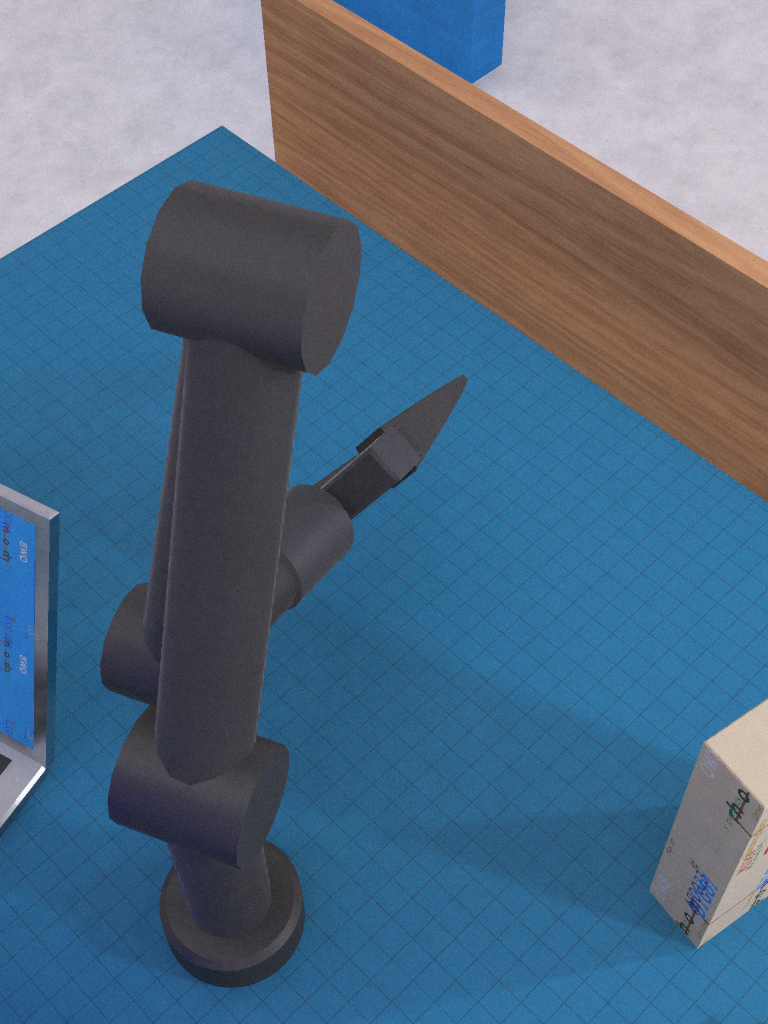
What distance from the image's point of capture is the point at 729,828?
26.41 inches

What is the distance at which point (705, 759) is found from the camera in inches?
25.91

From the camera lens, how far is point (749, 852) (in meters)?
0.68

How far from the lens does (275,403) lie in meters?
0.54

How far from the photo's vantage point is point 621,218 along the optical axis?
996mm

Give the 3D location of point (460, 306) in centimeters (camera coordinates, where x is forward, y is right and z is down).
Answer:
(107.0, 5.8, -15.5)

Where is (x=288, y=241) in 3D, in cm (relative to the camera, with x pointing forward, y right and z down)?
(49.9, -3.4, -9.5)

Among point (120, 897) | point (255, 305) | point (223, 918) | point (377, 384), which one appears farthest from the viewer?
point (377, 384)

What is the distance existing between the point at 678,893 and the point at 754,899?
47 millimetres

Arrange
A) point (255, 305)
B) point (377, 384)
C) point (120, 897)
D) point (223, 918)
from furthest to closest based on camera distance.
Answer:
point (377, 384)
point (120, 897)
point (223, 918)
point (255, 305)

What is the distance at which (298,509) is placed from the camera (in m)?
0.78

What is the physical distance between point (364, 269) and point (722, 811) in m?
0.57

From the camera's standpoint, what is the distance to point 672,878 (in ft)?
2.49

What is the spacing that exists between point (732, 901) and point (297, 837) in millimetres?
245

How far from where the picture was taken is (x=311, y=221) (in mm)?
506

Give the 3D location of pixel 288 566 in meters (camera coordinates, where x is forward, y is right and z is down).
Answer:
(0.758, -0.051, 0.029)

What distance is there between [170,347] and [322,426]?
5.44 inches

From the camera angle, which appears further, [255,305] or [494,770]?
[494,770]

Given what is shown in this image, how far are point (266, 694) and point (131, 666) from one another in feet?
0.60

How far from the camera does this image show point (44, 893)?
0.80 metres

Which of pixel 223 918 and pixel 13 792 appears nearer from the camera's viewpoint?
pixel 223 918

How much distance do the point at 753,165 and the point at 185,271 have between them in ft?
6.71

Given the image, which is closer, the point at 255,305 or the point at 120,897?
the point at 255,305
